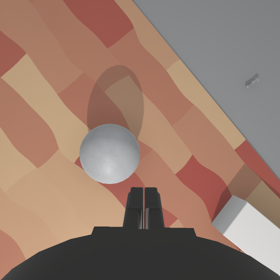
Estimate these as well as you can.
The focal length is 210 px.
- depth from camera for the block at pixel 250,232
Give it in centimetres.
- 25.3 centimetres.
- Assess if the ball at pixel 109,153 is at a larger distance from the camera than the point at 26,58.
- No.
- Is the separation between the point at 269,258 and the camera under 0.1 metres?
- No.
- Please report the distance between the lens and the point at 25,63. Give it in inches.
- 10.3 inches.
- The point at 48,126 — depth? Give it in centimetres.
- 26.3 centimetres.
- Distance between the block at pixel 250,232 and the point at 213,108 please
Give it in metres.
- 0.159 metres.
